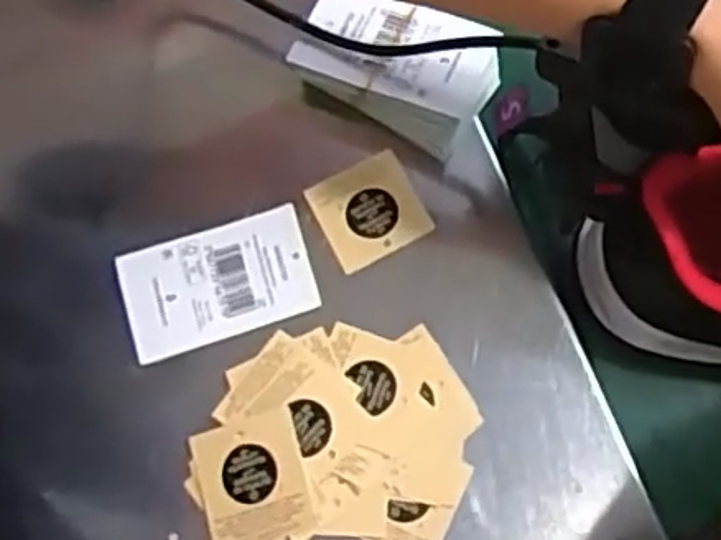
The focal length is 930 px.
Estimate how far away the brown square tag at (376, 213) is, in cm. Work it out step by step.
Opposite edges: (322, 236), (413, 188)
Actual size ~ 4.6 cm
Size in the image = sqrt((413 - 322)**2 + (236 - 188)**2) = 103 px
Depth = focal length * actual size / size in the image = 930 * 4.6 / 103 = 41.5 cm
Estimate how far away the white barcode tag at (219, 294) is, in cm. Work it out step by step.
Opposite edges: (124, 311), (309, 254)
Actual size ~ 8.4 cm
Size in the image = sqrt((309 - 124)**2 + (311 - 254)**2) = 194 px
Depth = focal length * actual size / size in the image = 930 * 8.4 / 194 = 40.3 cm
